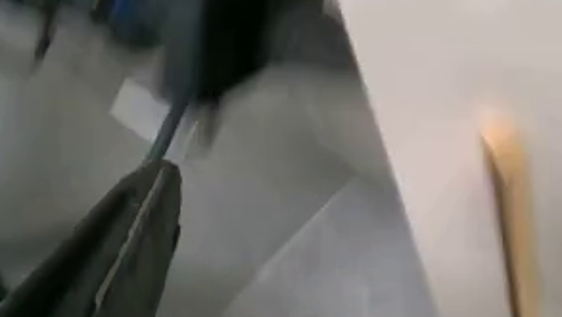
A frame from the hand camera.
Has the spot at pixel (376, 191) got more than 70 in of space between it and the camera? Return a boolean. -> false
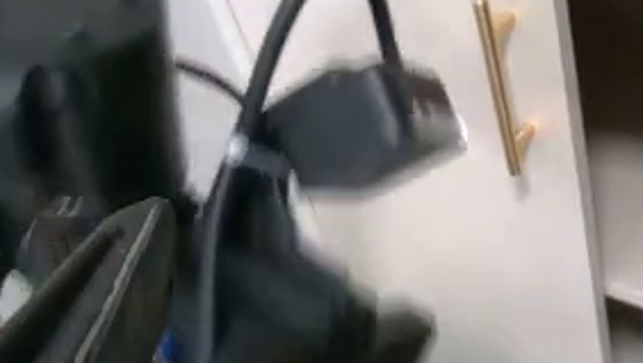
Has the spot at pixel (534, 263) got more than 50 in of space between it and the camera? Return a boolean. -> false
